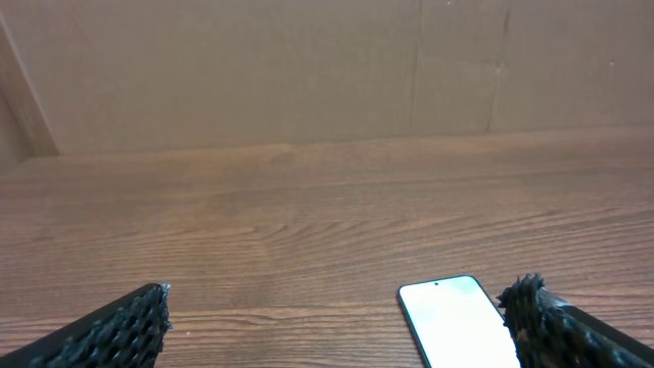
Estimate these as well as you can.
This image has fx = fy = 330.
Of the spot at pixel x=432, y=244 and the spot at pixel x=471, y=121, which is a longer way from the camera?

The spot at pixel x=471, y=121

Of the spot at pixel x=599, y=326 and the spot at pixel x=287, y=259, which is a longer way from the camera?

The spot at pixel x=287, y=259

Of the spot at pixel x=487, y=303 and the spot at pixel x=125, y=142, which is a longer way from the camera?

The spot at pixel x=125, y=142

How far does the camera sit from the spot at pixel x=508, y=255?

~34.3 cm

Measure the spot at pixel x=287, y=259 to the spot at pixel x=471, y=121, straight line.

~44.8 cm

